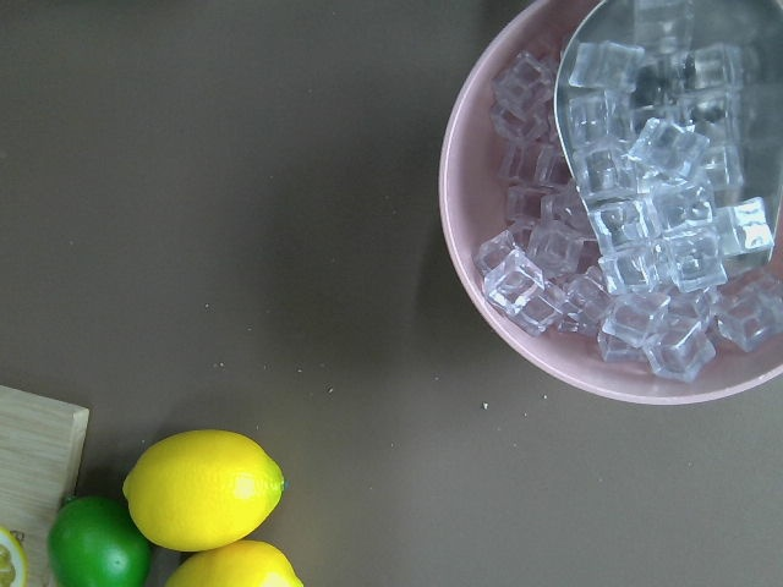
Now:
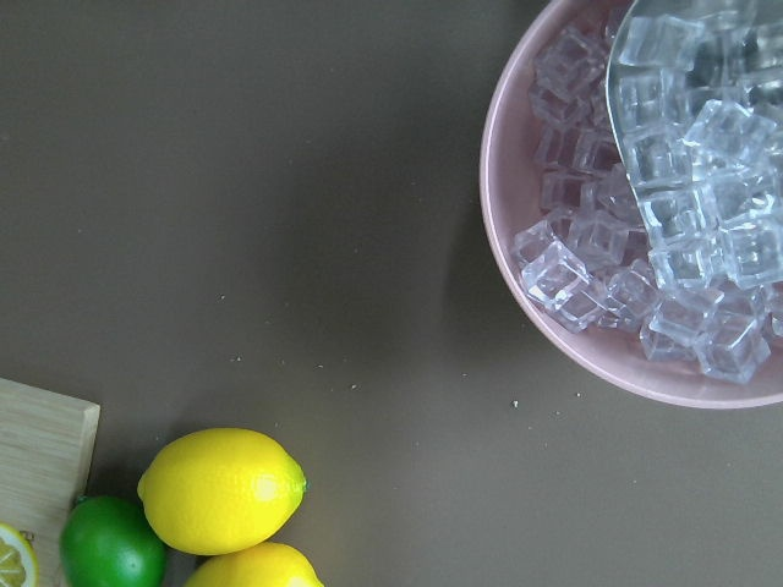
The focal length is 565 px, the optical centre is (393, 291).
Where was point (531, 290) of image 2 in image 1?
[492, 295]
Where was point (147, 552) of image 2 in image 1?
[132, 549]
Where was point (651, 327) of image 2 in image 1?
[604, 329]
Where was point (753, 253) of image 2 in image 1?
[693, 260]
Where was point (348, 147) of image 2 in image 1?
[325, 162]
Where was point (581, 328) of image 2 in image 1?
[540, 331]
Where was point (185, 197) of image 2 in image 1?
[171, 210]
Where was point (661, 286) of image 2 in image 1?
[612, 291]
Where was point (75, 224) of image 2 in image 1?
[66, 236]
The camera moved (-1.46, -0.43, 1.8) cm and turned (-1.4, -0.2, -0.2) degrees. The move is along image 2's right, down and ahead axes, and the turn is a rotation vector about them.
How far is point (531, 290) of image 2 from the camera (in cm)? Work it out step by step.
Match in image 1: (492, 295)
Lens distortion: small
With the camera's turn undone = (492, 295) rotated by (1.4, 0.2, 0.2) degrees = (494, 282)
Shift in x = 494 - 531 = -37 px
Pixels from centre = 494 - 393 = 101 px
Depth = (focal length × move right - pixels from centre × move ahead) / shift = (565 × (-1.46) - 101 × 1.8) / (-37) = (-824.9 - 181.8) / (-37) = -1006.7 / (-37) = 27.2 cm
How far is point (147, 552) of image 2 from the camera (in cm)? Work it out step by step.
Match in image 1: (132, 549)
Lens distortion: small
With the camera's turn undone = (132, 549) rotated by (1.4, 0.2, 0.2) degrees = (136, 531)
Shift in y = 531 - 552 = -21 px
Pixels from centre = 531 - 291 = 240 px
Depth = (focal length × move down - pixels from centre × move ahead) / shift = (565 × (-0.43) - 240 × 1.8) / (-21) = (-242.95 - 432) / (-21) = -674.95 / (-21) = 32.1 cm
